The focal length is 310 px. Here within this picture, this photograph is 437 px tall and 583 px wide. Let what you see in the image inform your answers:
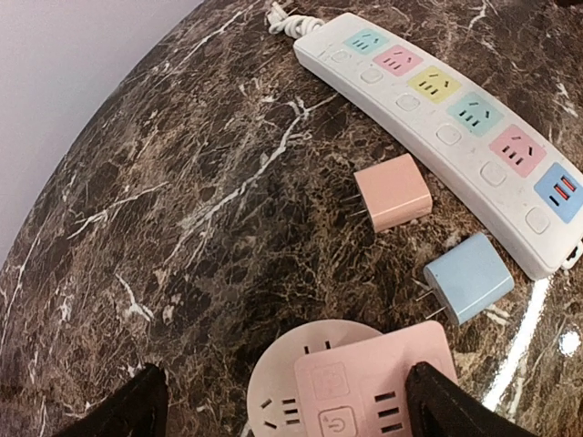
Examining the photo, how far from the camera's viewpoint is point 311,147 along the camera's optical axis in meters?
0.259

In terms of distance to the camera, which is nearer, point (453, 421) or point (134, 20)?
point (453, 421)

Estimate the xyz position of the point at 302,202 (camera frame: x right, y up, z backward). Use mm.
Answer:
(15, 13, -240)

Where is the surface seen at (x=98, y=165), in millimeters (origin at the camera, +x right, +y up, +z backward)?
(-249, 73, -366)

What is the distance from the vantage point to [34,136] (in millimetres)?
390

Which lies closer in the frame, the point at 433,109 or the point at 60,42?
the point at 433,109

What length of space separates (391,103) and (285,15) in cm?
22.6

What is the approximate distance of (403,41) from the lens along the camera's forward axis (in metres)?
0.238

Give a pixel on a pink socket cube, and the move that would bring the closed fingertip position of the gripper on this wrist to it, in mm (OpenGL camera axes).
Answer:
(373, 391), offset (30, -8, -5)

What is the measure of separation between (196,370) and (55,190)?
37.2 cm

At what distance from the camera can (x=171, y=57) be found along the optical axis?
1.373 ft

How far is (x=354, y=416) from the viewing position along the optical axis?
0.312 ft

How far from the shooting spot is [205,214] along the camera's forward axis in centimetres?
26.8

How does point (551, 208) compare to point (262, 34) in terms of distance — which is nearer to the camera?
point (551, 208)

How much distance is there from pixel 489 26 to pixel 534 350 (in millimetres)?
329

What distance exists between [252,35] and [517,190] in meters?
0.362

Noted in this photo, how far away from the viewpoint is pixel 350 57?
24.9 cm

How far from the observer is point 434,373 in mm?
80
